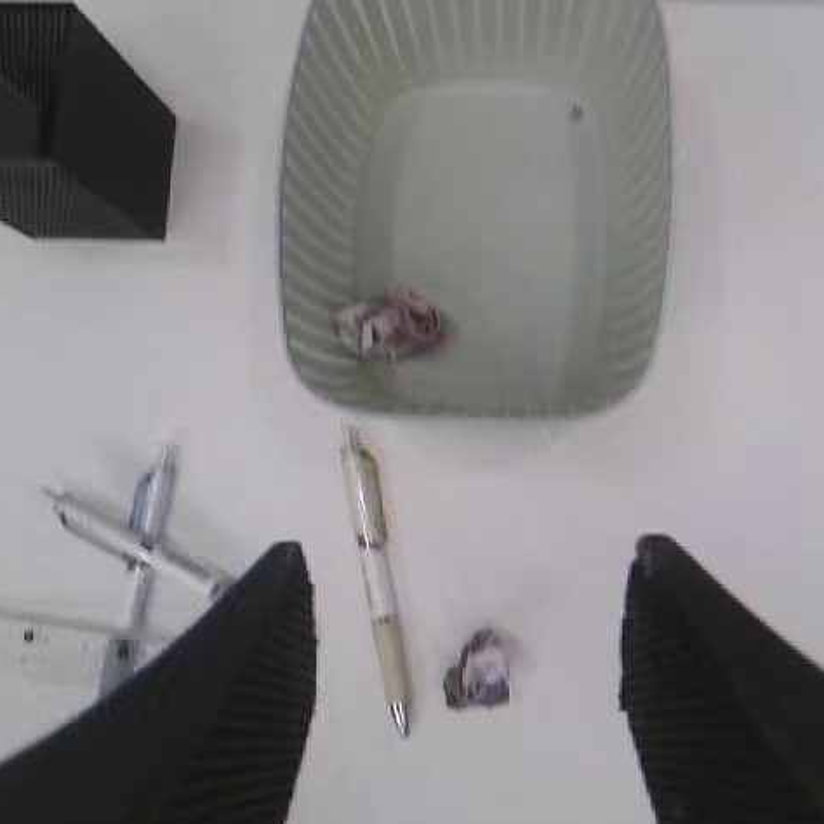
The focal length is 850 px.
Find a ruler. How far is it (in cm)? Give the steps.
Location: (59, 651)
Opposite edges: (39, 678), (49, 618)
Span in the image = √((49 - 39)² + (678 - 618)²) = 61 px
True span ≈ 2.8 cm
Depth = focal length · true span / span in the image = 850 · 2.8 / 61 = 39.0 cm
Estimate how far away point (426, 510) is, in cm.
41.4
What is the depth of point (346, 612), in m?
0.408
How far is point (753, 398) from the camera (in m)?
0.411
